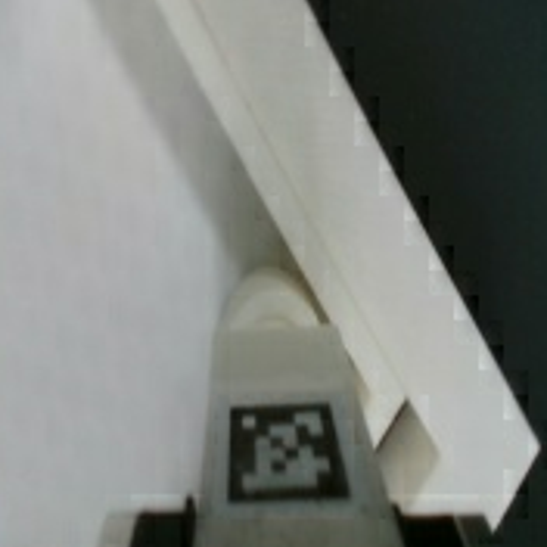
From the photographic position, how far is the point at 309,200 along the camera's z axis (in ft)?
0.403

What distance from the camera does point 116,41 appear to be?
0.143 m

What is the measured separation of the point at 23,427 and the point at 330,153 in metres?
0.108

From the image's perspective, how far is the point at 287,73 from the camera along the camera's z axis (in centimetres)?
12.0

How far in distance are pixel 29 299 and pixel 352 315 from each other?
99 mm

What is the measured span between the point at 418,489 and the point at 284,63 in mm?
71

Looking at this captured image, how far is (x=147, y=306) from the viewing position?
14.9 cm

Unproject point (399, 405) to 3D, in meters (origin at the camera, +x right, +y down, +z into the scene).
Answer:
(0.033, 0.019, 0.129)

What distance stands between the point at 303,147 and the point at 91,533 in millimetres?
97

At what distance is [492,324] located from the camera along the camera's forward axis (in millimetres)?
156

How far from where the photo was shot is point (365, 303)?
0.413 feet

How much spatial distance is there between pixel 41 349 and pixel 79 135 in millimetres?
40

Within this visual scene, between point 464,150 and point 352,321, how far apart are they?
0.054 m

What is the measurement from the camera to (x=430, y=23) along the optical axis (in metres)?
0.149

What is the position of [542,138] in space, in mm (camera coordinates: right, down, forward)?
(82, -23, 153)

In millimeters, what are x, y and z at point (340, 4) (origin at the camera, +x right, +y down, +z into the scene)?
(20, -45, 147)

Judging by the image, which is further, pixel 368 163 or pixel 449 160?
pixel 449 160

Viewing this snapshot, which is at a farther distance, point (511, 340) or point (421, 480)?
point (511, 340)

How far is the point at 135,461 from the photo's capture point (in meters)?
0.153

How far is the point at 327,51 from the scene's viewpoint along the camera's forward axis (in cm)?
12.0
